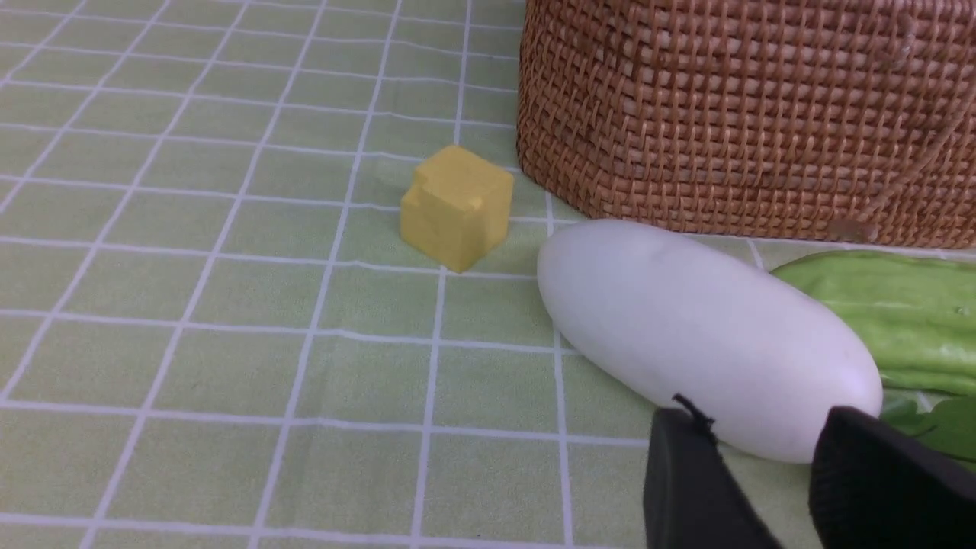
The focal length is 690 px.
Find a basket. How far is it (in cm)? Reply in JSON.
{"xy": [757, 119], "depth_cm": 27.6}
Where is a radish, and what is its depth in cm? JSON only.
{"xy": [682, 319], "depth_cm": 21.6}
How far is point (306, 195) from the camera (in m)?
0.32
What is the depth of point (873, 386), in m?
0.21
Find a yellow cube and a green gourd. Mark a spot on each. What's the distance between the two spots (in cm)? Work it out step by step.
Yellow cube: pixel (455, 204), depth ≈ 26.6 cm
Green gourd: pixel (900, 296), depth ≈ 23.7 cm
Gap in the image plane ≈ 15.8 cm
Depth gap = 26.6 − 23.7 = 2.9 cm
Total distance = √(gap in the image plane² + depth gap²) = √(15.8² + 2.9²) = 16.1 cm
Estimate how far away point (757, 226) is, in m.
0.31
